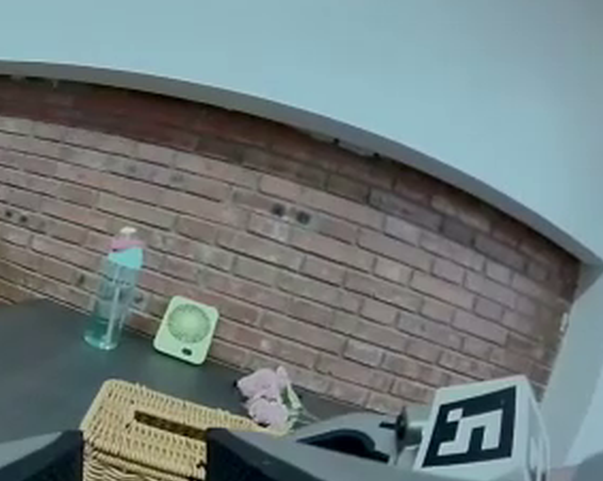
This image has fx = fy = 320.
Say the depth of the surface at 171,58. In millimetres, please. Roughly 748 millimetres.
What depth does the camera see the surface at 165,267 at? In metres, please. Roughly 0.827 metres.
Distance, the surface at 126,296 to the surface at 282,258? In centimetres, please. Roughly 43.9 centimetres.
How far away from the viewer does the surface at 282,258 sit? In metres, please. Roughly 0.908 metres.
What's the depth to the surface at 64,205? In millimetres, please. Roughly 768 millimetres.
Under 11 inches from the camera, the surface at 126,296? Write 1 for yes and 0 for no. 0
